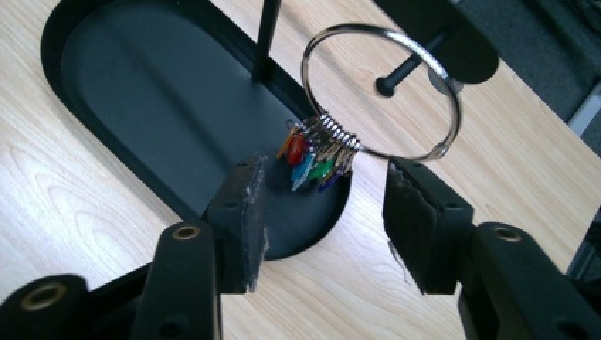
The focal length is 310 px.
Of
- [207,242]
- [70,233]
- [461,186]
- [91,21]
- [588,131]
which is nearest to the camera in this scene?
[207,242]

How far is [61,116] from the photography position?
262 millimetres

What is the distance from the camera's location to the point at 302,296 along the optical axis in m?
0.277

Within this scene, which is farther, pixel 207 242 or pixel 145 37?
pixel 145 37

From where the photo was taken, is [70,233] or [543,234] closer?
[70,233]

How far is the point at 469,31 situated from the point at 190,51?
0.834 feet

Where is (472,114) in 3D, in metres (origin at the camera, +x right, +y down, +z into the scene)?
(0.209, -0.069, 0.368)

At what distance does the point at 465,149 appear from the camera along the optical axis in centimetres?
35.5

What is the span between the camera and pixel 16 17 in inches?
10.58

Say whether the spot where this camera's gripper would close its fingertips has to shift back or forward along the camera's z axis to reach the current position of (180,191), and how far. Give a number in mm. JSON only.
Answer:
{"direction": "forward", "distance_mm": 157}

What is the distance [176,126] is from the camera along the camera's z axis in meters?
0.280

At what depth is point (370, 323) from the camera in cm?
28.5

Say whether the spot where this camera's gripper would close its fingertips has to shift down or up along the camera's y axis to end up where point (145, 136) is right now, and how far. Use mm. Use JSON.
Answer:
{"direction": "up", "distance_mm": 39}

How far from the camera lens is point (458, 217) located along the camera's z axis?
0.238ft

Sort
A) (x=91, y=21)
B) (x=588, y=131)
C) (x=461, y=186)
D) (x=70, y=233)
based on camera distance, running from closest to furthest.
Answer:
1. (x=70, y=233)
2. (x=91, y=21)
3. (x=461, y=186)
4. (x=588, y=131)

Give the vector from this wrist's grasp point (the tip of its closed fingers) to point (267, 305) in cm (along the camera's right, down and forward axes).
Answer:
(-3.7, 10.9, 15.6)

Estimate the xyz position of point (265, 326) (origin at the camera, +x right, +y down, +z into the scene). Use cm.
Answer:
(-2.9, 13.5, 26.5)

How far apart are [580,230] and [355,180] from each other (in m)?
0.296

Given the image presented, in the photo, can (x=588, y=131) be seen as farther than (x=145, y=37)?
Yes

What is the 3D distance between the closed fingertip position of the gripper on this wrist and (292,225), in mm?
179

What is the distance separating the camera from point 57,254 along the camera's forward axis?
0.792ft

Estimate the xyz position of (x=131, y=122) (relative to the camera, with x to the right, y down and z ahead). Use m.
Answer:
(-0.149, -0.043, 0.272)

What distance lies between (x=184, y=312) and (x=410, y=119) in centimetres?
33.8

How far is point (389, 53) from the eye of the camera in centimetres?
35.9

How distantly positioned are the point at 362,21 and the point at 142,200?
302mm

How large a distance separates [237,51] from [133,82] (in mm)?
101

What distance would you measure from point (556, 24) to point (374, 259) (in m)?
1.736
